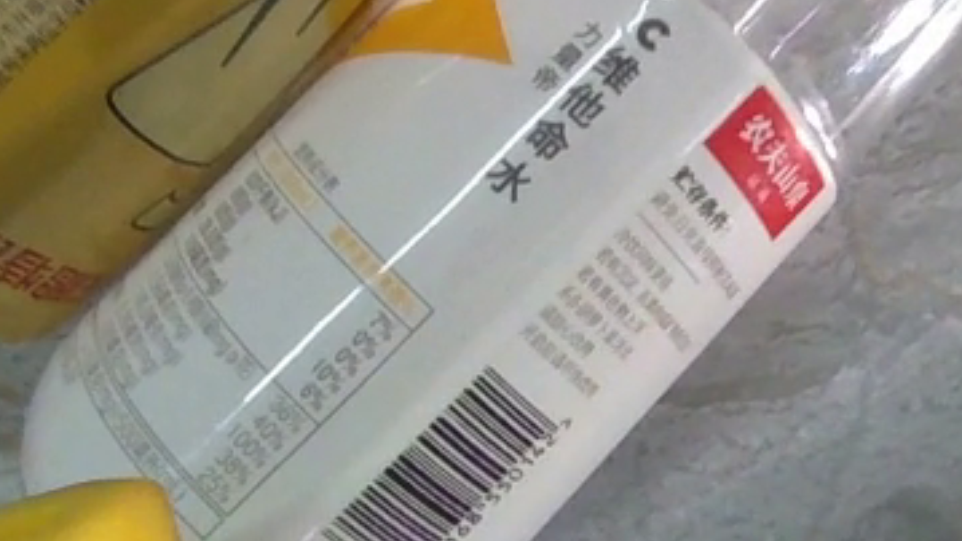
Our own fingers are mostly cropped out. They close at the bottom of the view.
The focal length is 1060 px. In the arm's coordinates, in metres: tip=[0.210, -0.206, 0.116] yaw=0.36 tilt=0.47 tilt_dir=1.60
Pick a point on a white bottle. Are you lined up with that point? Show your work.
White bottle: at (547, 303)
Going straight down, the gripper lands at: (600, 420)
Offset right in the picture ≈ -0.007 m
Offset up in the picture ≈ 0.015 m
Picture right, in the arm's axes = (cos(yaw), sin(yaw)) = (cos(0.36), sin(0.36)) = (0.936, 0.352)
Picture up, in the arm's axes = (-sin(yaw), cos(yaw)) = (-0.352, 0.936)
Move = offset right × picture right + offset up × picture up = -0.007 × (0.936, 0.352) + 0.015 × (-0.352, 0.936) = (-0.012, 0.012) m
Target = tip + move = (0.210, -0.206) + (-0.012, 0.012) = (0.198, -0.194) m
Length of the move = √((-0.012)² + 0.012²) = 0.017 m
Lined up (within 0.02 m)? 0.017 < 0.02, so yes
